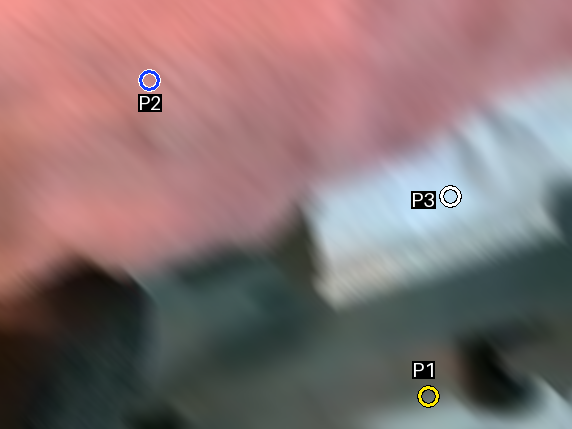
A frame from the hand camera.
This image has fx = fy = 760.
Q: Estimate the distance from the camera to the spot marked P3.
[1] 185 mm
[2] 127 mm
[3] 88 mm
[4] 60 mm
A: 2
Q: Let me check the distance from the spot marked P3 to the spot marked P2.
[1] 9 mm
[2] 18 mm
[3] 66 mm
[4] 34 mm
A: 3
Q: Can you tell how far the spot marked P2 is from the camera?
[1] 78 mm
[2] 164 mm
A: 1
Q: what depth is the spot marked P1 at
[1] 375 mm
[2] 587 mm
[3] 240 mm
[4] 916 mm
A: 2
